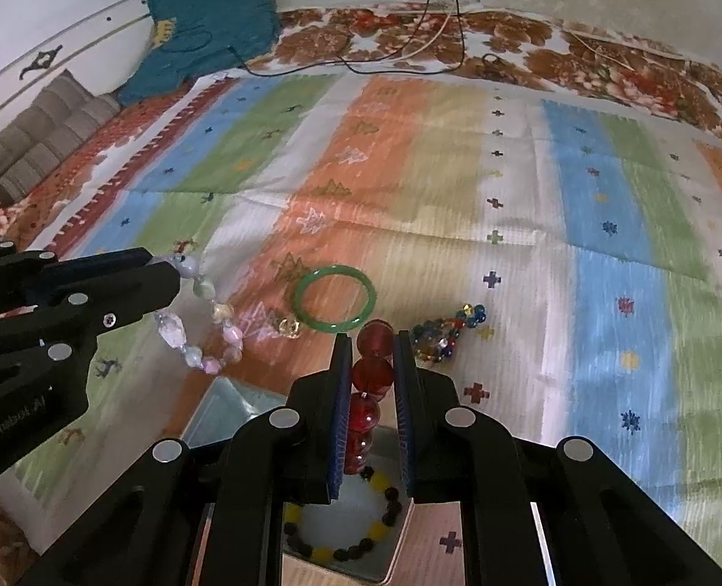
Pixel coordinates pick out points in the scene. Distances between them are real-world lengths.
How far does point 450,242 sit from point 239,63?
705 millimetres

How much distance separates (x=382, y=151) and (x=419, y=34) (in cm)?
48.8

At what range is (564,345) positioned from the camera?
0.932 feet

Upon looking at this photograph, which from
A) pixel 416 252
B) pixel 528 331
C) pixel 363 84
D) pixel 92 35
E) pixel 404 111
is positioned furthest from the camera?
pixel 92 35

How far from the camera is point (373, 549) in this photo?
20.5 cm

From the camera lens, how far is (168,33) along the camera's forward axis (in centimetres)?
72.9

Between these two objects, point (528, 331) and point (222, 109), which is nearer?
point (528, 331)

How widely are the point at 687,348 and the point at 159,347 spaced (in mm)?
490

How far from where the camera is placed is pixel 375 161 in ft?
1.499

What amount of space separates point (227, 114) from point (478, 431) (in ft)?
2.172

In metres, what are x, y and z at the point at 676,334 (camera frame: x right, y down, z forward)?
(0.299, 0.049, 0.270)

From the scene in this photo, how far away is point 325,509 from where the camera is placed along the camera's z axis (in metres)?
0.226

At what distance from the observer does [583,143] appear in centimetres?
46.3

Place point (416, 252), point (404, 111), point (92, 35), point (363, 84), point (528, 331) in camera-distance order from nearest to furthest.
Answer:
point (528, 331)
point (416, 252)
point (404, 111)
point (363, 84)
point (92, 35)

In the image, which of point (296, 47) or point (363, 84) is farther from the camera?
point (296, 47)

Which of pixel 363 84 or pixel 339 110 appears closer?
pixel 339 110

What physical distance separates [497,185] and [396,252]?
0.518 feet

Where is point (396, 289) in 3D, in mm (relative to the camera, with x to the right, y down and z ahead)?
(32, -3, 339)

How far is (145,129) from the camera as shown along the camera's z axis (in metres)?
0.597

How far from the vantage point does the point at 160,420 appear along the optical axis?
10.33 inches

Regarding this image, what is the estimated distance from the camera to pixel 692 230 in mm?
344

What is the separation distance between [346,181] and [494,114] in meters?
0.275

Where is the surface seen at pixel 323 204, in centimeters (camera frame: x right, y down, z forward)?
(-4.2, -9.8, 41.3)
